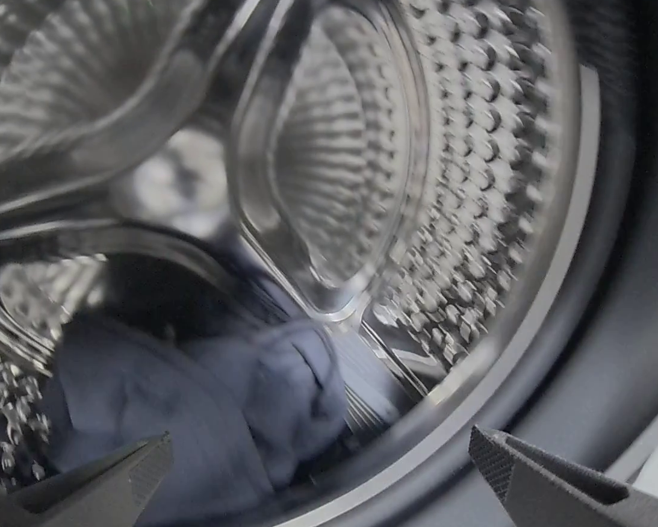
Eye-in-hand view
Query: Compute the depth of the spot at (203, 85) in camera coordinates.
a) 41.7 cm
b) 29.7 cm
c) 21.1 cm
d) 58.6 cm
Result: c
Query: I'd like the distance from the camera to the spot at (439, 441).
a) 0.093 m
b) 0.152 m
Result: b
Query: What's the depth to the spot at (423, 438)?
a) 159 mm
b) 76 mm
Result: a
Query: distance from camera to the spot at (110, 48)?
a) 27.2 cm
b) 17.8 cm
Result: b
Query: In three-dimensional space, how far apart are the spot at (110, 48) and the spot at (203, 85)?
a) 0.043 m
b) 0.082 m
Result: b
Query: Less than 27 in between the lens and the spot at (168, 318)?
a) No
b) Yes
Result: b
